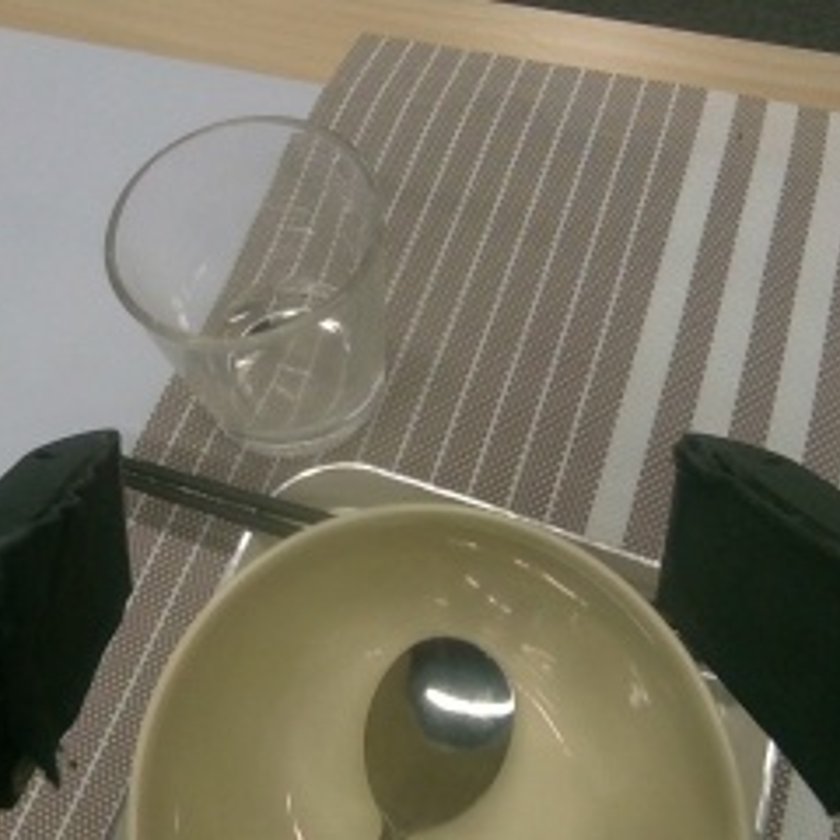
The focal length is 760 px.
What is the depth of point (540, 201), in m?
0.290
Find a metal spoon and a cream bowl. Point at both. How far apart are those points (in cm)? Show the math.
Metal spoon: pixel (442, 712), depth ≈ 19.1 cm
Cream bowl: pixel (393, 575), depth ≈ 19.0 cm
Difference across the image ≈ 3.7 cm
Depth difference = 19.1 - 19.0 = 0.1 cm
Distance = √(difference across the image² + depth difference²) = √(3.7² + 0.1²) = 3.7 cm
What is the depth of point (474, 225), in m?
0.289
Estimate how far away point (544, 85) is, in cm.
31.6
